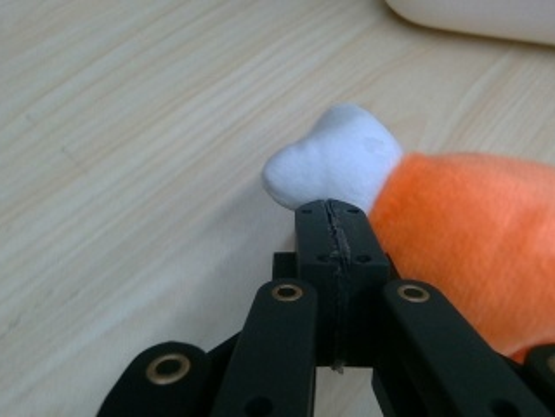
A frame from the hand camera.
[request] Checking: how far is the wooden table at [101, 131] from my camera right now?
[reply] Approx. 16.4 cm.
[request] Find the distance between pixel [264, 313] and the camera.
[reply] Approx. 6.7 cm.
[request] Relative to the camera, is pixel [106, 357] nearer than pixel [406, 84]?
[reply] Yep.
